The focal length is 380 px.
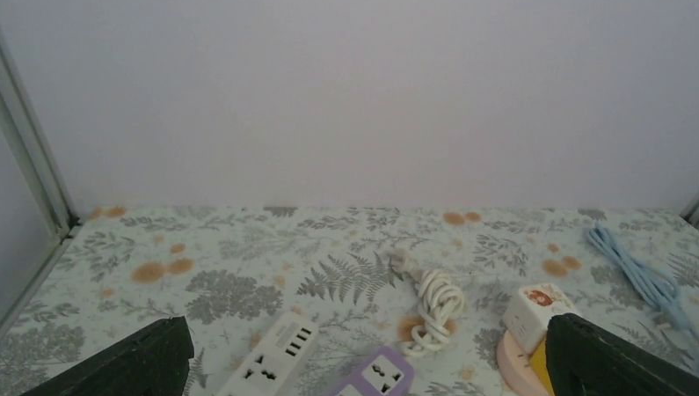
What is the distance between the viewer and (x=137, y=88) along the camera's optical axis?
519 millimetres

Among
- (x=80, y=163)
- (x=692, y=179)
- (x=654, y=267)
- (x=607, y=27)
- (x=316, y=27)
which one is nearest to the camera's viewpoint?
(x=316, y=27)

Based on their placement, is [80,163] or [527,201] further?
[527,201]

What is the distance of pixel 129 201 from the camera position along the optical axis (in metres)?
0.627

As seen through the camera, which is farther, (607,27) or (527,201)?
(527,201)

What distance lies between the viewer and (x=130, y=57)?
495 millimetres

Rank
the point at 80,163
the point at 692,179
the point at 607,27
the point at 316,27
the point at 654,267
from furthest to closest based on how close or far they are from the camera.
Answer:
the point at 692,179
the point at 654,267
the point at 80,163
the point at 607,27
the point at 316,27

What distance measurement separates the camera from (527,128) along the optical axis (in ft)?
2.044

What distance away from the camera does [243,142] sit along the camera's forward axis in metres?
0.586

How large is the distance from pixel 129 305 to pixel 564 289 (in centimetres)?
60.6

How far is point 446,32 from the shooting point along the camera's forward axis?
51.6 centimetres

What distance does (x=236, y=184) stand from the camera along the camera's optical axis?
0.630m

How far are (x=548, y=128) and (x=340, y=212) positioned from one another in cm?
37.9

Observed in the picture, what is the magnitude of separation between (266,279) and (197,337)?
116 mm

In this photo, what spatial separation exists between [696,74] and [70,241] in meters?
1.011

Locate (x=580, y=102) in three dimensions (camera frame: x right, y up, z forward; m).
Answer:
(0.376, 0.155, 0.605)

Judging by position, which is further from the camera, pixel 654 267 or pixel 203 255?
pixel 654 267

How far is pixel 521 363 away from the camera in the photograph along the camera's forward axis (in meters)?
0.424

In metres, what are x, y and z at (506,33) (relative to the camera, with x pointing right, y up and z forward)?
(0.221, 0.230, 0.526)

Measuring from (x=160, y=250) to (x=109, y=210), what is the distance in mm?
140

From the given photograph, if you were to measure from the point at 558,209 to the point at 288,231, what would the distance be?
52.8 cm

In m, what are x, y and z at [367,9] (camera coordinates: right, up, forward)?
(0.023, 0.243, 0.488)

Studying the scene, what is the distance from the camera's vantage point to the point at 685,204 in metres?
0.778
